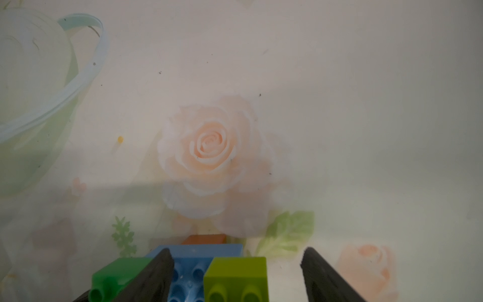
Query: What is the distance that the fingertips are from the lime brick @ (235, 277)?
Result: 0.7 in
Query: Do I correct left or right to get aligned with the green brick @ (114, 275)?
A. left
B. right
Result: A
